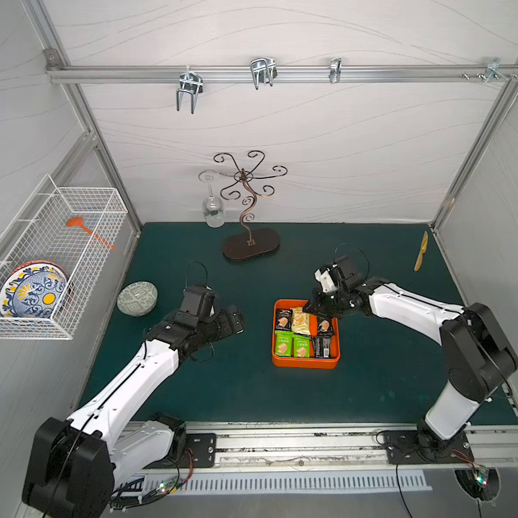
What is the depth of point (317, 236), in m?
1.185
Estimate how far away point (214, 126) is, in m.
0.956
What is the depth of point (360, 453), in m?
0.754
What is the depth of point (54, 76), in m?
0.797
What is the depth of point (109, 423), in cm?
42.8
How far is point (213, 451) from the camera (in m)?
0.745
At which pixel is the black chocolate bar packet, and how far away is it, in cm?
(322, 340), 90.0 cm
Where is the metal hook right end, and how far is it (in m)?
(493, 69), 0.778 m
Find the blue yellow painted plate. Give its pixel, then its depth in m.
(34, 289), 0.633 m
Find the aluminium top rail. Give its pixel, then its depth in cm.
(54, 73), 78.6 cm
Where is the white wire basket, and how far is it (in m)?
(42, 276), 0.633 m
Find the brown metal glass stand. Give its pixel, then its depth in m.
(254, 242), 1.161 m
